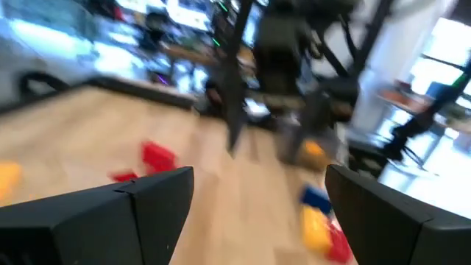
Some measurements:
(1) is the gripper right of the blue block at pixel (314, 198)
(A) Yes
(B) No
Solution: (B) No
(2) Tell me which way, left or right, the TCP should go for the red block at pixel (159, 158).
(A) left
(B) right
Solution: (A) left
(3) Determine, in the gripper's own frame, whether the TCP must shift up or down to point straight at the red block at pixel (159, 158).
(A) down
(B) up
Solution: (A) down
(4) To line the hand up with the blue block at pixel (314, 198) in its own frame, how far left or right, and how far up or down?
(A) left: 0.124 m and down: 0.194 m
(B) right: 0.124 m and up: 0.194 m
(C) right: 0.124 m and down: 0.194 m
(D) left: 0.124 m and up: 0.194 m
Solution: (C) right: 0.124 m and down: 0.194 m
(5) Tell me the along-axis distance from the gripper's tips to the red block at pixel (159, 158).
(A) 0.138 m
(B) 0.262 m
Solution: (B) 0.262 m
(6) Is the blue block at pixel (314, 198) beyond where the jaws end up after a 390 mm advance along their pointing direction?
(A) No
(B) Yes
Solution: (A) No
